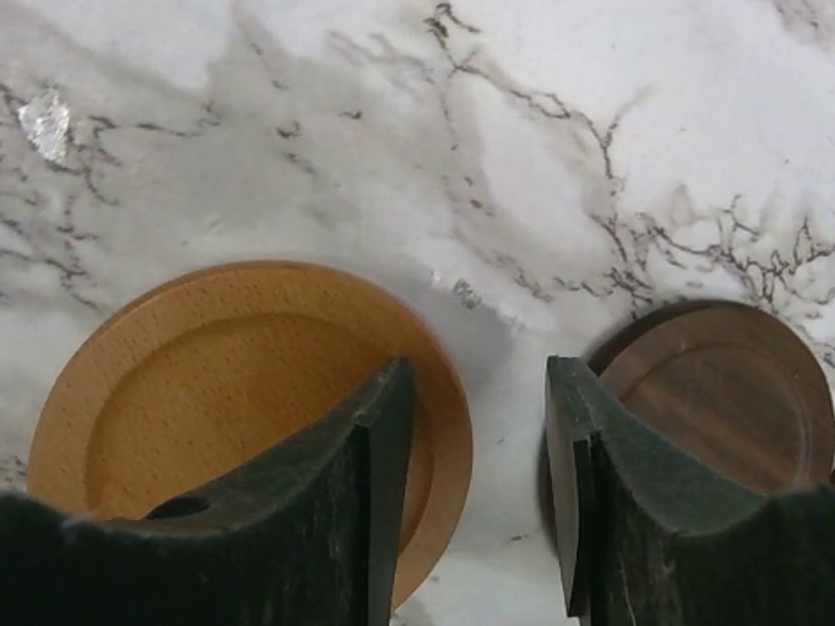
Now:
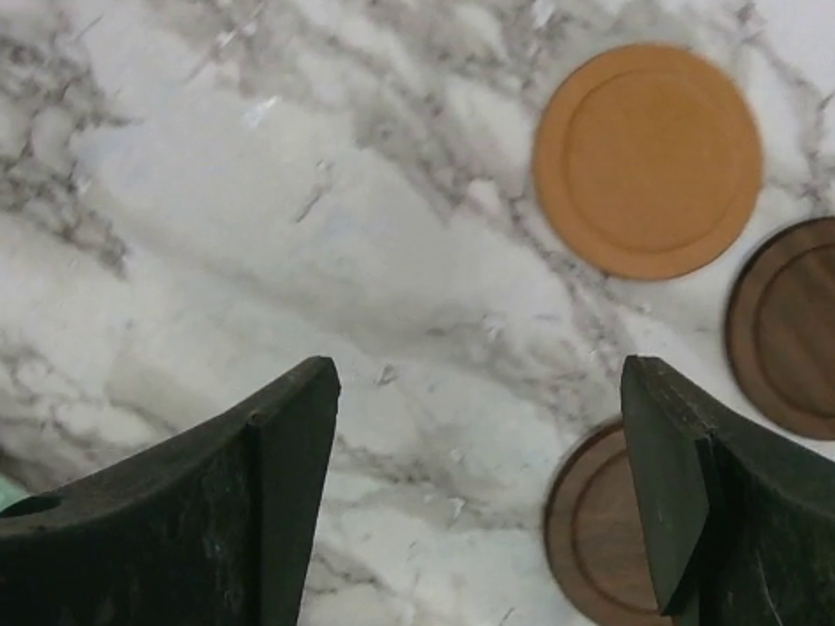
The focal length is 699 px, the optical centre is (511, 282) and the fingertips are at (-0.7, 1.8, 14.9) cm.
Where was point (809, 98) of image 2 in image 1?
[584, 135]
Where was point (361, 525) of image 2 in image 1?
out of view
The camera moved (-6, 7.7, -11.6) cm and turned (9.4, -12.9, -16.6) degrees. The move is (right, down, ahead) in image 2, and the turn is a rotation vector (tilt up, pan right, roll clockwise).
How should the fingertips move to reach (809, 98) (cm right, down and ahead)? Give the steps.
Match in image 1: (584, 135)
Lens distortion: small
Corrected for the turn = (584, 135) rotated by (-9.4, 12.9, 16.6) degrees = (770, 297)
Parallax in y = 297 − 98 = 199 px
Pixels from centre = 297 − 282 = 15 px
Depth = (focal length × move down − pixels from centre × move ahead) ÷ parallax = (699 × 7.7 − 15 × (-11.6)) ÷ 199 = (5382.3 − (-174)) ÷ 199 = 5556.3 ÷ 199 = 27.9 cm
Right of the camera = (x − centre x) × depth ÷ focal length = (809 − 511) × 27.9 ÷ 699 = 11.9 cm
Down from the camera = (y − centre y) × depth ÷ focal length = (98 − 282) × 27.9 ÷ 699 = -7.3 cm
From the fingertips = (right, down, depth) − fingertips = (11.9, -7.3, 27.9) − (-0.7, 1.8, 14.9) = (12.6, -9.1, 13.0) cm
Is that point where the fingertips would close? no
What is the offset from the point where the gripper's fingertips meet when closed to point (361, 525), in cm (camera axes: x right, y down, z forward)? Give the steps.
Match in image 1: out of view, so can't triangulate
Depth ≈ 26.9 cm
Right of the camera = (x − centre x) × depth ÷ focal length = (361 − 511) × 26.9 ÷ 699 = -5.8 cm
Down from the camera = (y − centre y) × depth ÷ focal length = (525 − 282) × 26.9 ÷ 699 = 9.4 cm
From the fingertips = (right, down, depth) − fingertips = (-5.8, 9.4, 26.9) − (-0.7, 1.8, 14.9) = (-5.1, 7.6, 12.0) cm
Is that point where the fingertips would close? no
